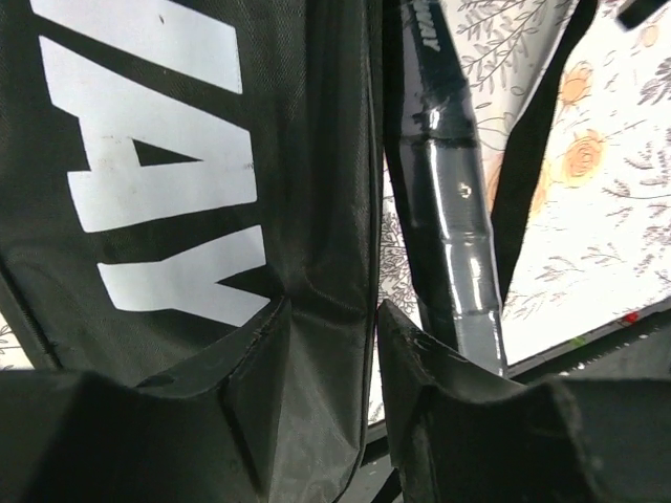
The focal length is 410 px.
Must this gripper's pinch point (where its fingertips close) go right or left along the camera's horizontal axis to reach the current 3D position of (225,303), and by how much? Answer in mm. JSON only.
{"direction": "left", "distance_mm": 39}

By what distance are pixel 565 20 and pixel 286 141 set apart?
0.141 meters

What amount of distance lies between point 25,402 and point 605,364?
0.330 meters

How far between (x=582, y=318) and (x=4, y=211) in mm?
291

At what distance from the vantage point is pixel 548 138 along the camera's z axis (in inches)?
7.71

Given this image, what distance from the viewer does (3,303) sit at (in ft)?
0.444

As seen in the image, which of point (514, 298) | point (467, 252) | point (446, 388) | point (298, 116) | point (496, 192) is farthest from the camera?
point (514, 298)

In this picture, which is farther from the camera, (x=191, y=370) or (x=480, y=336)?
(x=480, y=336)

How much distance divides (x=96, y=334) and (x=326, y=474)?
123 mm

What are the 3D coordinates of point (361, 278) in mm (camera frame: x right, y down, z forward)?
(9, 8, 150)

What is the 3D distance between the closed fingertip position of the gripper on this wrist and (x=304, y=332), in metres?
0.021

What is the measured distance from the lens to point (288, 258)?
0.152 m

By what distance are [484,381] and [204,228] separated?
0.332ft

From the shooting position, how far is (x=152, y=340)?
151 mm

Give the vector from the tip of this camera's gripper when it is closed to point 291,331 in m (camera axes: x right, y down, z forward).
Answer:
(-0.016, 0.011, 0.012)

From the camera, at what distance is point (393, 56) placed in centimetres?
10.1

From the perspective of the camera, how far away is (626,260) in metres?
0.250

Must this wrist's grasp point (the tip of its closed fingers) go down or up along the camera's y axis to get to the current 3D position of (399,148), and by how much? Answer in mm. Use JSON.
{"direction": "up", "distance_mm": 48}

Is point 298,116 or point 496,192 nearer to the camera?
point 298,116

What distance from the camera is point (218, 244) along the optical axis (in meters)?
0.142

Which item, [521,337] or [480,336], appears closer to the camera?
[480,336]

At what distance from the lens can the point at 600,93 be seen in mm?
198

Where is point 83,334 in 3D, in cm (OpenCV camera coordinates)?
(-9.2, 2.9, 14.6)

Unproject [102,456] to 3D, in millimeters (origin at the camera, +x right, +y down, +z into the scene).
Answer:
(-23, 19, 39)

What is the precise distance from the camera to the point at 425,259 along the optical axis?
11.4cm

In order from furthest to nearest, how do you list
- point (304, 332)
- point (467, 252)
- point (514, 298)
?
1. point (514, 298)
2. point (304, 332)
3. point (467, 252)
